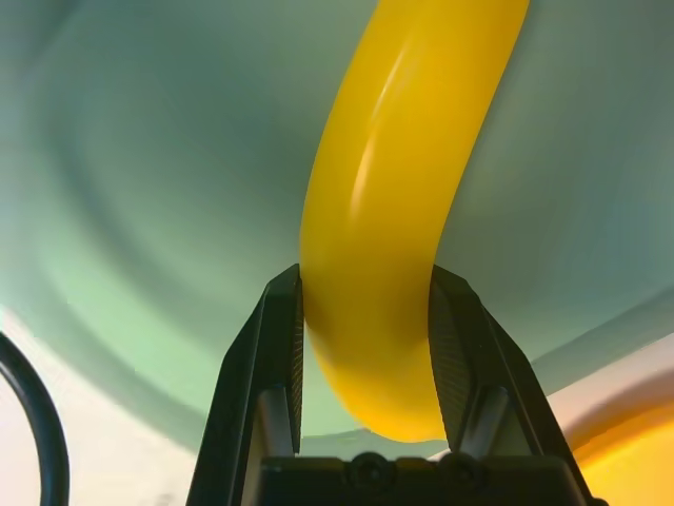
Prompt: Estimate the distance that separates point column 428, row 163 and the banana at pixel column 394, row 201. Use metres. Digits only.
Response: 0.013

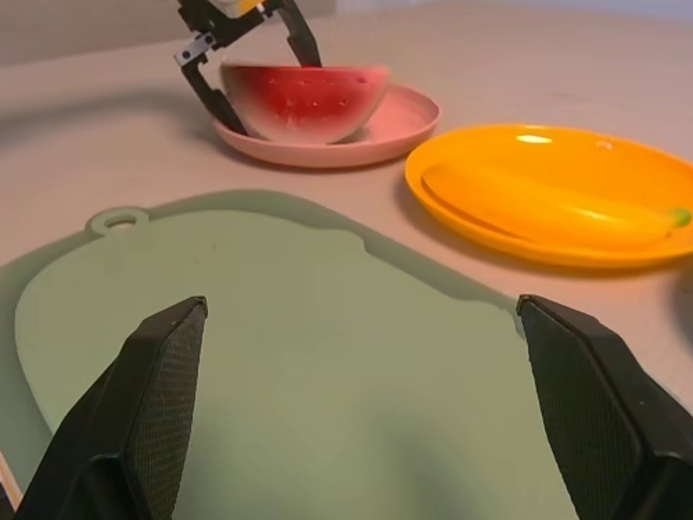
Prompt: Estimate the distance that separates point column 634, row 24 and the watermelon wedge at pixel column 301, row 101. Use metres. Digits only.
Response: 0.712

